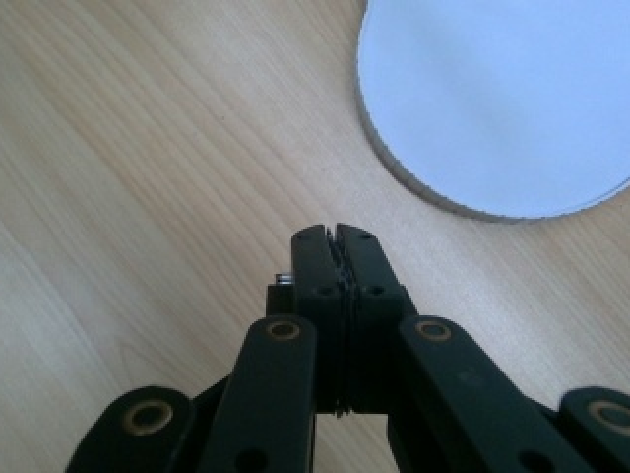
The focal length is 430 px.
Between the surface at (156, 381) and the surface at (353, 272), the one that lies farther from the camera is the surface at (156, 381).
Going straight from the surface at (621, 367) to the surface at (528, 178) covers 108mm.
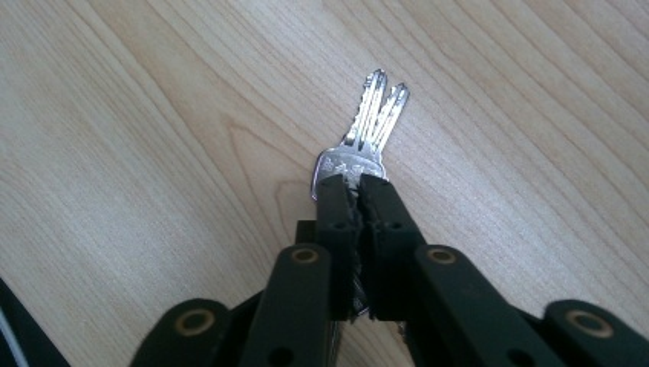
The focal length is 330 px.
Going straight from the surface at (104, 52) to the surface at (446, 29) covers 129mm.
